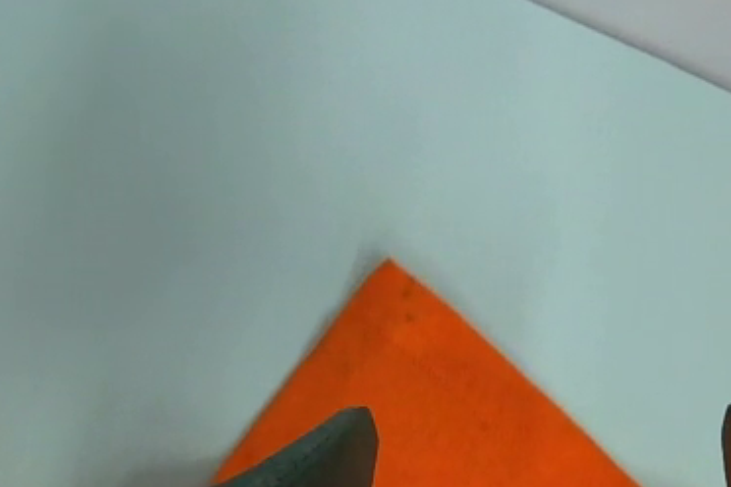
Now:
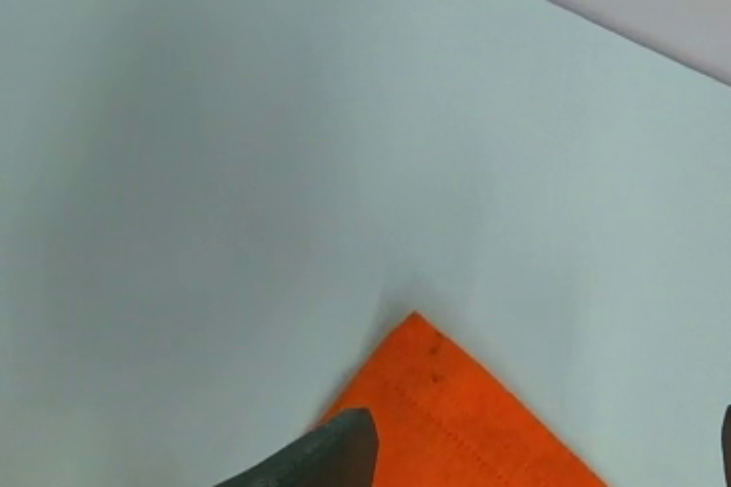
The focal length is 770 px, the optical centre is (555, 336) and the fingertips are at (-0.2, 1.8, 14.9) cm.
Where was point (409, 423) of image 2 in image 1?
[386, 358]
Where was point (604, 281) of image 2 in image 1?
[554, 233]
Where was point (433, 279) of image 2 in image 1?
[402, 232]
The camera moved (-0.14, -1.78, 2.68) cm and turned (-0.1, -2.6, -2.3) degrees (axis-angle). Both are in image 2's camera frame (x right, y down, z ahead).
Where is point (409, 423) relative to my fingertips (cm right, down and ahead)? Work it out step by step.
Match in image 1: (386, 358)
Lens distortion: small
Without the rotation = (386, 358) rotated by (0.1, 2.6, 2.3) degrees = (422, 350)
Shift in y = 350 - 423 = -73 px
Pixels from centre = 350 - 336 = 14 px
Depth = (focal length × move down - pixels from centre × move ahead) / shift = (770 × (-1.78) - 14 × 2.68) / (-73) = (-1370.6 - 37.52) / (-73) = -1408.12 / (-73) = 19.3 cm
Right of the camera = (x - centre x) × depth / focal length = (409 - 555) × 19.3 / 770 = -3.7 cm
Down from the camera = (y - centre y) × depth / focal length = (423 - 336) × 19.3 / 770 = 2.2 cm
Offset = (right, down, depth) - fingertips = (-3.7, 2.2, 19.3) - (-0.2, 1.8, 14.9) = (-3.5, 0.4, 4.4) cm
If I closed now, would that point be between the fingertips? no
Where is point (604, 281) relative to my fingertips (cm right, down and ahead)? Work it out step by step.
Match in image 1: (554, 233)
Lens distortion: small
Without the rotation = (554, 233) rotated by (0.1, 2.6, 2.3) degrees = (593, 232)
Shift in y = 232 - 281 = -49 px
Pixels from centre = 232 - 336 = -104 px
Depth = (focal length × move down - pixels from centre × move ahead) / shift = (770 × (-1.78) - (-104) × 2.68) / (-49) = (-1370.6 - (-278.72)) / (-49) = -1091.88 / (-49) = 22.3 cm
Right of the camera = (x - centre x) × depth / focal length = (604 - 555) × 22.3 / 770 = 1.4 cm
Down from the camera = (y - centre y) × depth / focal length = (281 - 336) × 22.3 / 770 = -1.6 cm
Offset = (right, down, depth) - fingertips = (1.4, -1.6, 22.3) - (-0.2, 1.8, 14.9) = (1.6, -3.4, 7.4) cm
If I closed now, would that point be between the fingertips? no
